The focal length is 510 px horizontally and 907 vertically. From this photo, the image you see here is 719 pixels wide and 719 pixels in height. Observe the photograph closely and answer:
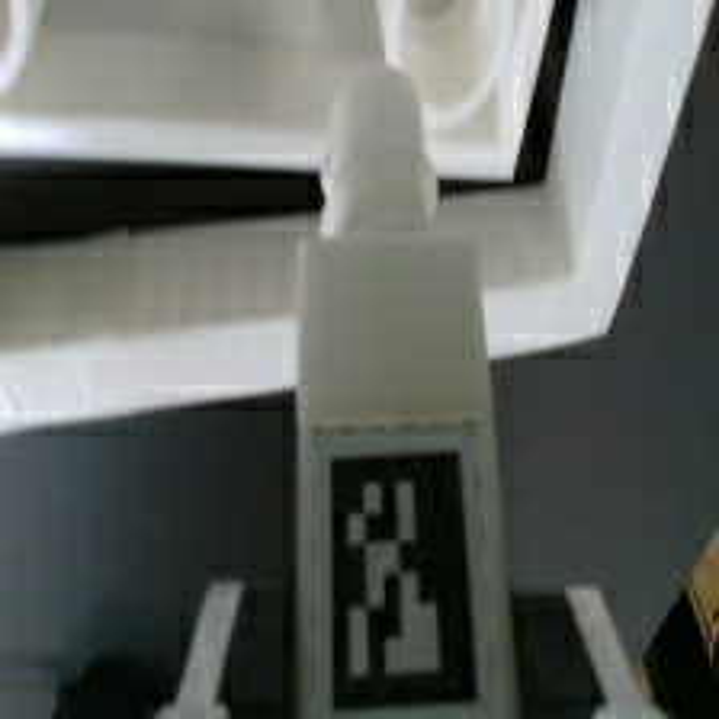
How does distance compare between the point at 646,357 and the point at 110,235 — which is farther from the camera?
the point at 646,357

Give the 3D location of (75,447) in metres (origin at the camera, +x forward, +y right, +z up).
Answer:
(0.227, -0.129, -0.024)

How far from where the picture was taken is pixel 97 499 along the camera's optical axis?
0.801ft

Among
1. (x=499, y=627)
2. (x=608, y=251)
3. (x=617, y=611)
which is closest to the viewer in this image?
(x=499, y=627)

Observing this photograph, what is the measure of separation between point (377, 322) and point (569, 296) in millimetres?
121

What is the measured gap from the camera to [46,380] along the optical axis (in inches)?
6.55

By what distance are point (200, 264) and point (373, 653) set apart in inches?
4.97

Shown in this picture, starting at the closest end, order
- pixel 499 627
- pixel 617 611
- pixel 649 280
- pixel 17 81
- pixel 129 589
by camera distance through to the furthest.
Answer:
1. pixel 499 627
2. pixel 17 81
3. pixel 649 280
4. pixel 129 589
5. pixel 617 611

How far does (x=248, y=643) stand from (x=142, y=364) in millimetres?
110

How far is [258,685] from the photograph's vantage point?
7.1 cm

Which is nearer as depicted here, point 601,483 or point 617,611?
point 601,483

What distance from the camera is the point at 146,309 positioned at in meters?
0.169

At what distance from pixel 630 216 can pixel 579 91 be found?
0.029m

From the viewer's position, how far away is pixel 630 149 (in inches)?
6.09

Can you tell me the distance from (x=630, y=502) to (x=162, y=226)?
274 millimetres

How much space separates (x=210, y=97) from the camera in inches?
5.55

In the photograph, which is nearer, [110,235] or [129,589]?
[110,235]

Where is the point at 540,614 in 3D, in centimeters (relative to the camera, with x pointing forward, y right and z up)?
(7.7, 2.7, -2.2)

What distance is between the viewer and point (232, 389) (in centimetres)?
17.6

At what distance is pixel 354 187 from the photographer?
0.299 feet

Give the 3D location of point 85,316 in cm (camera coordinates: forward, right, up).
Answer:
(16.7, -9.2, 0.7)

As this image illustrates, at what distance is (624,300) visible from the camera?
22.7cm

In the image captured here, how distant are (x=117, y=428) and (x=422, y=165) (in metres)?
0.183
